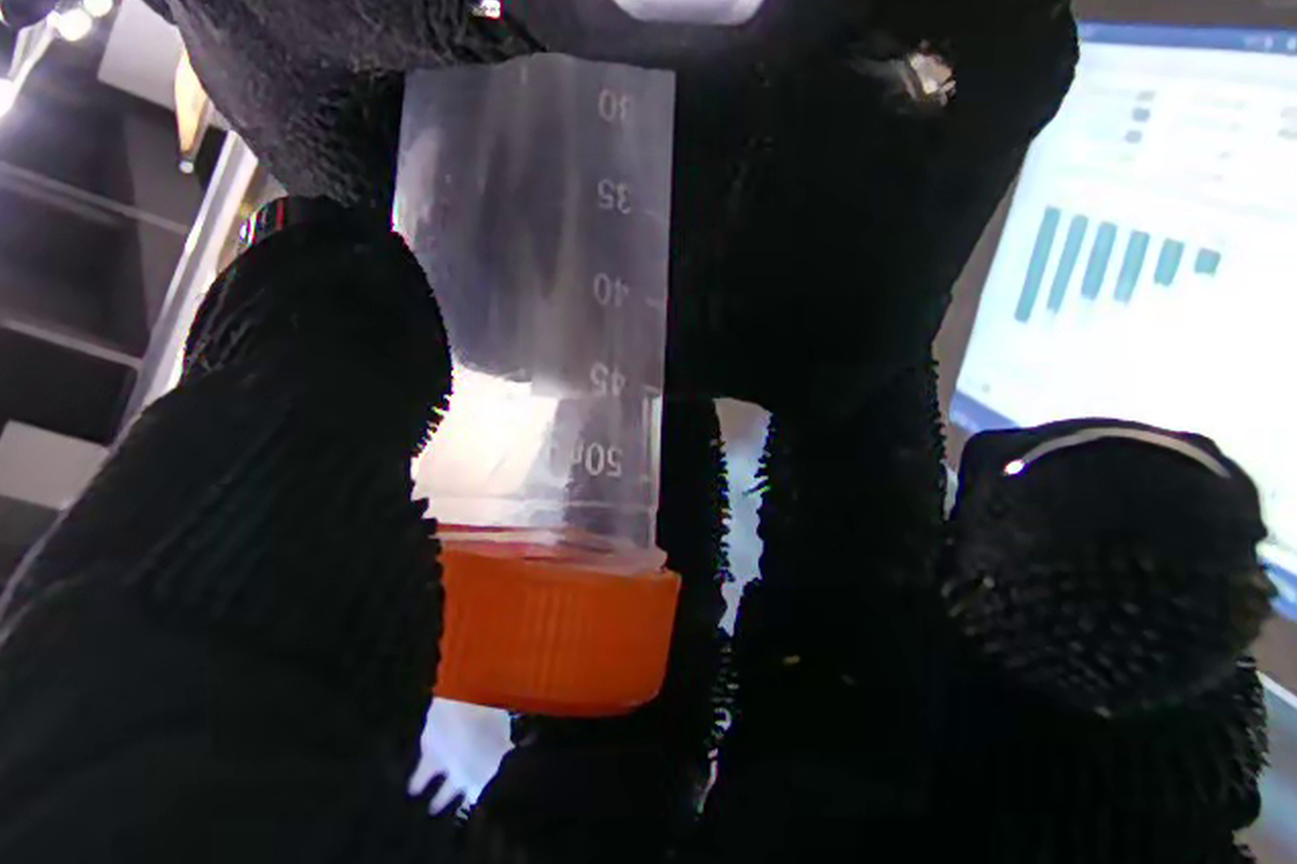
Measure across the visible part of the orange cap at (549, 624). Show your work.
Real size ≈ 1.7 cm
Endpoints: (534, 712), (563, 550)
Apparent size = √((563 − 534)² + (712 − 550)²) = 165 px
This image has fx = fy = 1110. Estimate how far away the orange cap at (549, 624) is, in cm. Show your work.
Distance = focal length × real size / apparent size = 1110 × 1.7 / 165 = 11.4 cm
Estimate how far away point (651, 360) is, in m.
0.131
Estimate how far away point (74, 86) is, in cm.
414.7
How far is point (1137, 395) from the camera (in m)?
0.666
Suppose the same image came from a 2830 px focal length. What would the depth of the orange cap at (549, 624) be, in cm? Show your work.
Distance = focal length × real size / apparent size = 2830 × 1.7 / 165 = 29.2 cm
